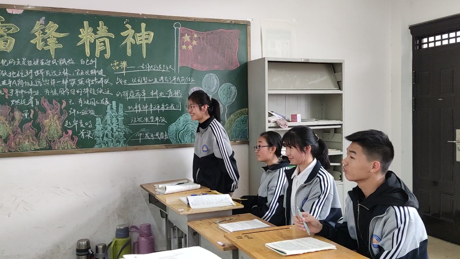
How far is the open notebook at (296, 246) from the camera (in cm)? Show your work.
Opposite edges: (265, 243), (336, 248)
Real size across the line of sight ~ 33.1 cm
Apparent size = sqrt((336 - 265)**2 + (248 - 243)**2) = 71 px
Focal length ~ 420 px
Distance = focal length * real size / apparent size = 420 * 33.1 / 71 = 195.8 cm
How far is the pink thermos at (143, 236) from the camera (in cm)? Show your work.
Opposite edges: (140, 224), (145, 254)
Real size across the line of sight ~ 27.8 cm
Apparent size = sqrt((145 - 140)**2 + (254 - 224)**2) = 30 px
Distance = focal length * real size / apparent size = 420 * 27.8 / 30 = 389.2 cm
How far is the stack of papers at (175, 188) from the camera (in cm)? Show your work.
Opposite edges: (155, 191), (200, 185)
Real size across the line of sight ~ 35.5 cm
Apparent size = sqrt((200 - 155)**2 + (191 - 185)**2) = 45 px
Distance = focal length * real size / apparent size = 420 * 35.5 / 45 = 331.3 cm
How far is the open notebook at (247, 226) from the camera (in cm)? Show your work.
Opposite edges: (220, 228), (264, 223)
Real size across the line of sight ~ 25.5 cm
Apparent size = sqrt((264 - 220)**2 + (228 - 223)**2) = 44 px
Distance = focal length * real size / apparent size = 420 * 25.5 / 44 = 243.4 cm
